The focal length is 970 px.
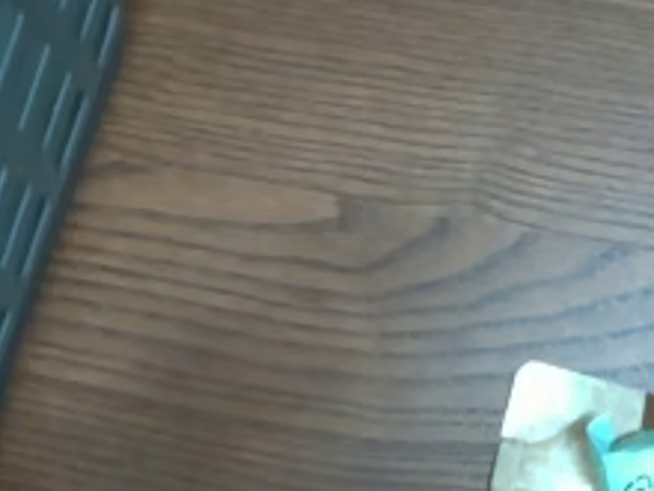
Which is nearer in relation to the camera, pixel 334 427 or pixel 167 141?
pixel 334 427

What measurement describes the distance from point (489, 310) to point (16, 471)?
0.175 m

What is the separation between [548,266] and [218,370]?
12.1cm

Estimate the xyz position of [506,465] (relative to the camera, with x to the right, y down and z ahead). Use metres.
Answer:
(0.060, 0.073, 0.322)

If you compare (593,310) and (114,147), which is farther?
(114,147)

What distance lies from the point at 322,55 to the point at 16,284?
136 millimetres

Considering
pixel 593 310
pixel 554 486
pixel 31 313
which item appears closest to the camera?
pixel 554 486

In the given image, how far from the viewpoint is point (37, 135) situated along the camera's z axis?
30.7cm

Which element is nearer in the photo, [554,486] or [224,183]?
[554,486]

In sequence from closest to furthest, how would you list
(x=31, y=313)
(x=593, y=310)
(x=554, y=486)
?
(x=554, y=486) < (x=593, y=310) < (x=31, y=313)

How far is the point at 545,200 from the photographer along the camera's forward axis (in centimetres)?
34.1

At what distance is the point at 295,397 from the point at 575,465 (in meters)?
0.097

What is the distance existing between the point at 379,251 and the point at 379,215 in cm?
1.3

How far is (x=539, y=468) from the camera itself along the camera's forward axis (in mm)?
314

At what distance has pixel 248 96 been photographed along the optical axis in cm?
36.1

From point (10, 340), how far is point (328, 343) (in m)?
0.109

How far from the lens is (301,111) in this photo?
0.358m

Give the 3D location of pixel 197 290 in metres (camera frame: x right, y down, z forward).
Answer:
(-0.046, 0.016, 0.349)

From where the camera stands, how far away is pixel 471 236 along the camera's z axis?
0.342 meters

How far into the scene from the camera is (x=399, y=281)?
34.2 cm

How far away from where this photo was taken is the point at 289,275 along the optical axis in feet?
1.137

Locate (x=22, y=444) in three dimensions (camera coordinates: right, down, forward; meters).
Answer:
(-0.107, 0.070, 0.346)

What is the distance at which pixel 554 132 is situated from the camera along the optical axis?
1.133ft
